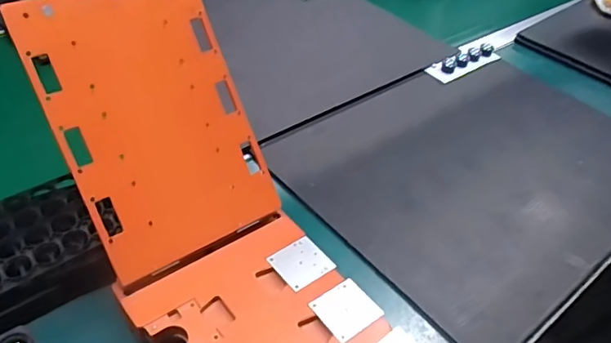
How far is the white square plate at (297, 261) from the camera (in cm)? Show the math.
Endpoints: (280, 277), (321, 250)
Physical size ~ 4.4 cm
Size in pixels = sqrt((321 - 280)**2 + (277 - 250)**2) = 49 px
Focal length ~ 510 px
Depth = focal length * physical size / size in pixels = 510 * 4.4 / 49 = 45.8 cm
